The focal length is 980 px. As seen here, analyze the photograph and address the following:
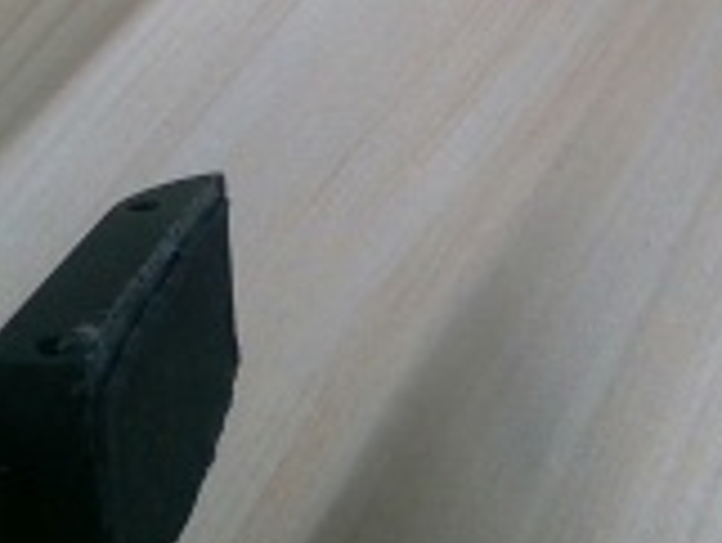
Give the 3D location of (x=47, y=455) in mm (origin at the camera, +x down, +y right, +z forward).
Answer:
(13, -22, 72)

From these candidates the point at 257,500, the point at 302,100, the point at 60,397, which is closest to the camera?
the point at 60,397

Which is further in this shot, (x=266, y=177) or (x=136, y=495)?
(x=266, y=177)

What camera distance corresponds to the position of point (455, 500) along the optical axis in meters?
0.155

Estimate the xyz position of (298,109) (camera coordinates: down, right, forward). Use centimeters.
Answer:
(-2.9, -1.1, 17.5)

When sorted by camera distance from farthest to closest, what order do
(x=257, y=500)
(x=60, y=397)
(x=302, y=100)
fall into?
(x=302, y=100)
(x=257, y=500)
(x=60, y=397)

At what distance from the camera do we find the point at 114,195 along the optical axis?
0.549ft

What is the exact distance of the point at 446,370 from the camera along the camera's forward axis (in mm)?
162

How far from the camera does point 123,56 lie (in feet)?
0.576

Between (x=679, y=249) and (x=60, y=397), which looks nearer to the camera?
(x=60, y=397)

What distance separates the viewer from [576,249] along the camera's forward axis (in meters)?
0.170

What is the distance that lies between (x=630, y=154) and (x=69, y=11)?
0.106 m

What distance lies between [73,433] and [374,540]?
89 mm

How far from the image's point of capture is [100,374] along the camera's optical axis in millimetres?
71

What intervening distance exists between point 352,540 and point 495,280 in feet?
0.158

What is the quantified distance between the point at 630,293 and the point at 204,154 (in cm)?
7.8

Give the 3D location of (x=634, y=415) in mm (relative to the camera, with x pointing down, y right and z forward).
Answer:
(24, 46, 161)

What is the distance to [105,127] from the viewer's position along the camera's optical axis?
0.171 metres

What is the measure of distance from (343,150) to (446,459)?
0.184 ft

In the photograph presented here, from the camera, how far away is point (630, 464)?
15.9cm

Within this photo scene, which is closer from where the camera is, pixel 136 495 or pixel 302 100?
pixel 136 495

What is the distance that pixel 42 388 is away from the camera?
0.232 feet

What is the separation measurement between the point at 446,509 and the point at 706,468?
44 mm
